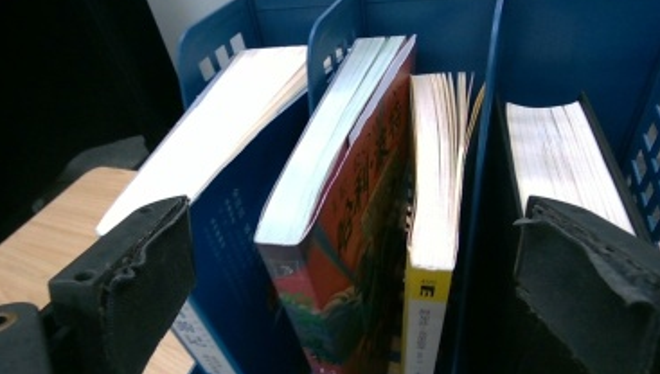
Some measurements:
Operator: If I'm looking through this camera, how far away is the yellow-spined book near x=430, y=243?
(A) 79 mm
(B) 137 mm
Robot: B
Operator: Would you say the red-covered book near x=346, y=216 sits under 130 mm away from the camera?
(A) No
(B) Yes
Robot: A
Operator: Camera-to-pixel x=2, y=205 range?
(A) 950 mm
(B) 1383 mm
Robot: B
